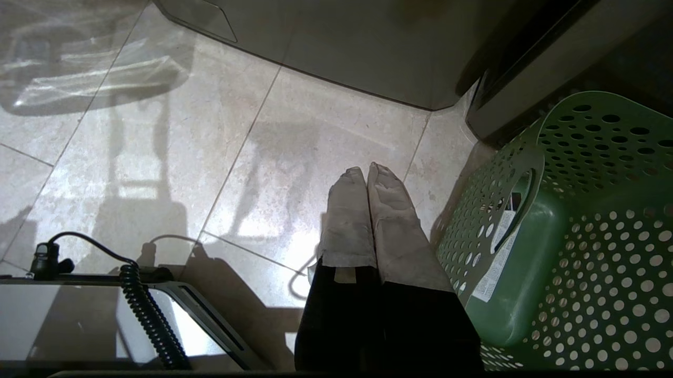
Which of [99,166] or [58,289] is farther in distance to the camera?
[99,166]

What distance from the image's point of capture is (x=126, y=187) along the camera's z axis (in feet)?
2.295

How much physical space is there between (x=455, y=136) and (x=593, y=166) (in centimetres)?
25.9

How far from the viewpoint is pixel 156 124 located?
2.369 feet

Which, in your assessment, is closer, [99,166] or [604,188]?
[604,188]

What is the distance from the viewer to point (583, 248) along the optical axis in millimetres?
610

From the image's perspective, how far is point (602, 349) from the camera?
482 mm

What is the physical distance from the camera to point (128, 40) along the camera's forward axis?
0.751m

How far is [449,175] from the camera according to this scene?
71.6 cm

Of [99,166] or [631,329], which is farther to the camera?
[99,166]

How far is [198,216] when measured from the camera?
2.272ft

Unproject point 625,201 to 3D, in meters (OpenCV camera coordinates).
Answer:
(0.486, 0.020, 0.562)

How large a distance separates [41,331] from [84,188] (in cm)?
38.4

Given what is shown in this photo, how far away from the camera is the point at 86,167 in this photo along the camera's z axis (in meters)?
0.704

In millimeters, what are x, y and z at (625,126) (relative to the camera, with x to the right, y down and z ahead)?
(389, -86, 448)

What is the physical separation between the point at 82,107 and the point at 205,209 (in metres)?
0.358

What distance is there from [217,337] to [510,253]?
0.580 meters

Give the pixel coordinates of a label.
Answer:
(497,257)
